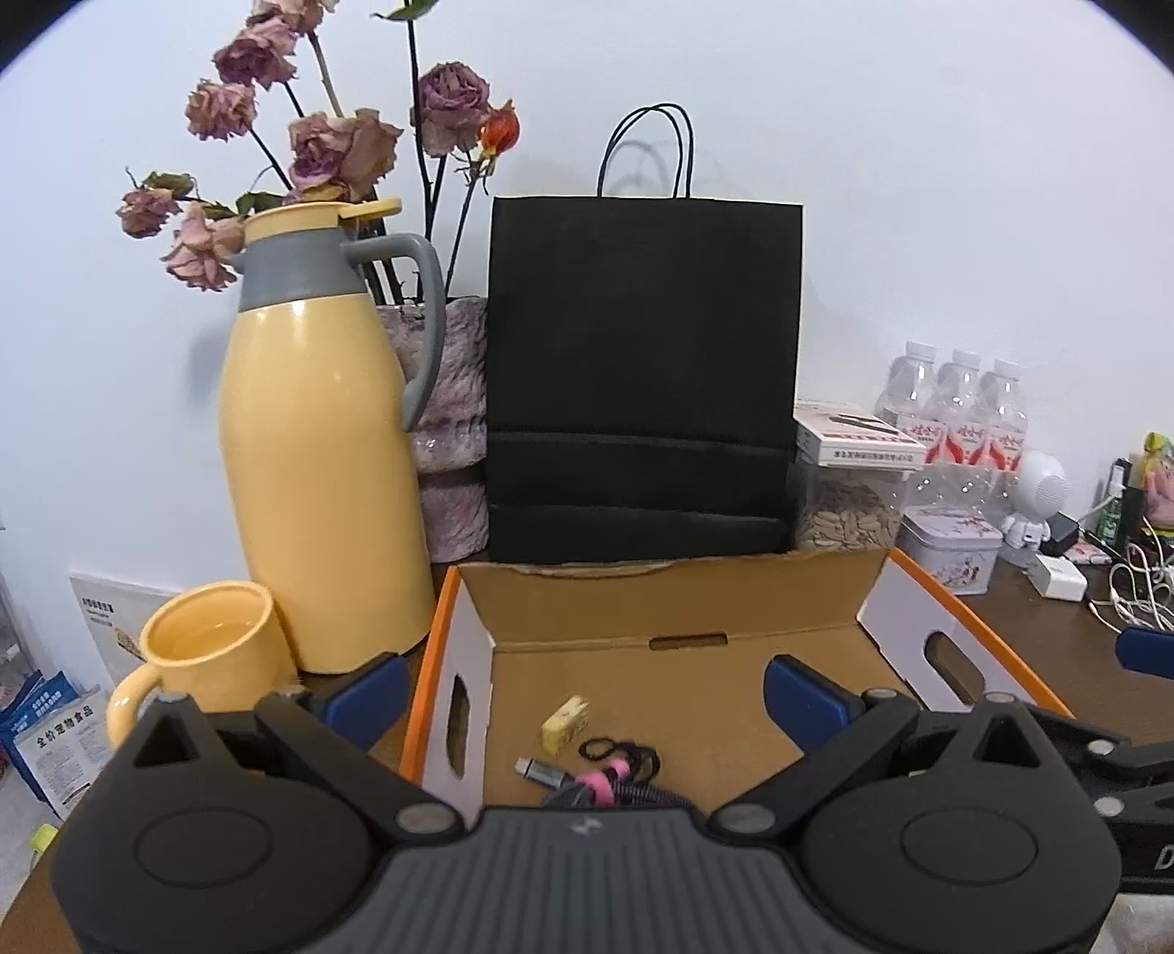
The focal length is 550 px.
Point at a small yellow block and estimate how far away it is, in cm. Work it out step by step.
Position in the image: (564, 726)
Edge pixels: (542, 748), (588, 702)
Apparent size = √((588 − 542)² + (748 − 702)²) = 65 px
Real size ≈ 3.7 cm
Depth = focal length × real size ÷ apparent size = 550 × 3.7 ÷ 65 = 31.3 cm
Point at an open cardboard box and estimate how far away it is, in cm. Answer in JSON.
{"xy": [682, 608], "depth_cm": 38.0}
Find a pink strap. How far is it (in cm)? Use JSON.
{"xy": [598, 785], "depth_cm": 24.9}
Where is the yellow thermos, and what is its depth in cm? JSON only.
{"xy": [322, 470], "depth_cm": 30.2}
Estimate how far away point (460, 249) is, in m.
0.483
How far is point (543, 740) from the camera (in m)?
0.292
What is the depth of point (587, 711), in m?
0.306
